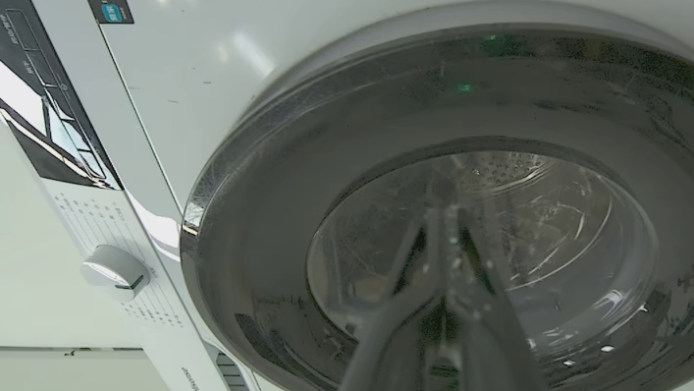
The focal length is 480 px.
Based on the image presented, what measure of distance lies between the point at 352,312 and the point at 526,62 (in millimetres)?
318

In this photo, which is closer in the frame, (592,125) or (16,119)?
(592,125)

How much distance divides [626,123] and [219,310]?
34.4 centimetres

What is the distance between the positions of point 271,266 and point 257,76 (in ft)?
0.494

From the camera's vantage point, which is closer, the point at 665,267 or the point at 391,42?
the point at 391,42

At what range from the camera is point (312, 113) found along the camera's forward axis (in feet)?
0.935

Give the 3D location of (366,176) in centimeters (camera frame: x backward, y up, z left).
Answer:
(-34.2, 1.4, -1.4)

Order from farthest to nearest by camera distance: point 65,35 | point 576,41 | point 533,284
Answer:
point 533,284 → point 65,35 → point 576,41

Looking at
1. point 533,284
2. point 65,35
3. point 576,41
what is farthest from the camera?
point 533,284

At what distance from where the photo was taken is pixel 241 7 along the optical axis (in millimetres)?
305

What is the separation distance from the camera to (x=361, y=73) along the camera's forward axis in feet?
0.869

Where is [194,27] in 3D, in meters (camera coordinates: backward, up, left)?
(-0.319, 0.104, 0.092)

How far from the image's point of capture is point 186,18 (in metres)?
0.316

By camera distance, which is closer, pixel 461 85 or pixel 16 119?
pixel 461 85

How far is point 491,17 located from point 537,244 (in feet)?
0.894

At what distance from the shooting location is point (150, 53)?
1.104 feet

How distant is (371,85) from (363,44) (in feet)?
0.086

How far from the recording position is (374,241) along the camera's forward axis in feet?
1.447

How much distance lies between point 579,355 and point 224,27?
0.455 meters

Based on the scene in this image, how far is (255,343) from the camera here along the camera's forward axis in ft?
1.517

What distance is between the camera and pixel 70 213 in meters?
0.478

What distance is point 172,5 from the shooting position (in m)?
0.312

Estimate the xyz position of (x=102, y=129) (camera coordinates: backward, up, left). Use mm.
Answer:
(-387, 49, 175)
